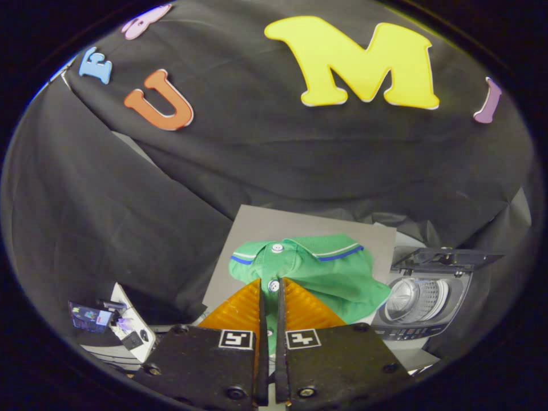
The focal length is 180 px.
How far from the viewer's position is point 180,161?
0.787 meters

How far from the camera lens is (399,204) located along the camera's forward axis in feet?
2.932

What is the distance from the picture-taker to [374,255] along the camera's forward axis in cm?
30.0

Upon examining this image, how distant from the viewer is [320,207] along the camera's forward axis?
1.139m

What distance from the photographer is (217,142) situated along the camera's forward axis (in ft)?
2.070

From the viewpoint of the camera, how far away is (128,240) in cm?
68.1

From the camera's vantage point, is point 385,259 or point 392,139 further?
point 392,139

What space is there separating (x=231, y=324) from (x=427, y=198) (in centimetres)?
108.6

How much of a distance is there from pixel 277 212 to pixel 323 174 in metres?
0.433

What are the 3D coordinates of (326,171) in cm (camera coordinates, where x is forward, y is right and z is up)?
(72.6, 21.5, 16.1)

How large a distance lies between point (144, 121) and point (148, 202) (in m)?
0.488

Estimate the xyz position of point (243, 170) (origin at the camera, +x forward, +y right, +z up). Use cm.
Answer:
(81.9, -13.9, 18.4)

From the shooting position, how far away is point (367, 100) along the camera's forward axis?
1.099ft

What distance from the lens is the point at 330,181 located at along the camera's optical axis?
0.802 m

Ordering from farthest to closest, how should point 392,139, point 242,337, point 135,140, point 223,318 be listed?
point 135,140, point 392,139, point 223,318, point 242,337

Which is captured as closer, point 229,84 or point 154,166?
point 229,84

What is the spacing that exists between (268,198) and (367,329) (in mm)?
1053

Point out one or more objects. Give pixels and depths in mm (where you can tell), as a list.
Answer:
- shirt (312,268)
- small washing machine (419,302)
- grey board (257,228): 407 mm
